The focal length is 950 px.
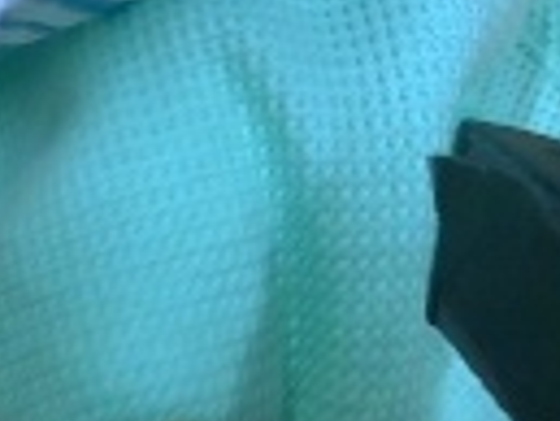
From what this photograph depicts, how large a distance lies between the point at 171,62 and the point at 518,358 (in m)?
0.066

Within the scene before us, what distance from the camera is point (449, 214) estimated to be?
4.22 inches

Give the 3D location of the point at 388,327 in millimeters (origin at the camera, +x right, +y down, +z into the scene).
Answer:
(14, 16, 139)

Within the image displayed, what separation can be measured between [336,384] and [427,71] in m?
0.047

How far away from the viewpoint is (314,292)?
14.0 centimetres

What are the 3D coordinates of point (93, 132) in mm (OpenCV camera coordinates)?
(-27, -11, 136)

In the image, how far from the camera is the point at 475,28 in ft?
0.487

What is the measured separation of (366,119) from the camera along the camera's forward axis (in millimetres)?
138

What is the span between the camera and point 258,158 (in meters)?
0.137

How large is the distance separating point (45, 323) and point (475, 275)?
0.198ft

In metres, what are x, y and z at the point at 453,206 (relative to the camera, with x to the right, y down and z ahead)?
(0.017, -0.001, 0.107)

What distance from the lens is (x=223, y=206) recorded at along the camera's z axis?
0.440 ft

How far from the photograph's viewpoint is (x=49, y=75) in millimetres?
145

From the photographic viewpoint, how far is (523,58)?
17.9cm

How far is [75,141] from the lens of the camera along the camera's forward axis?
5.38 inches
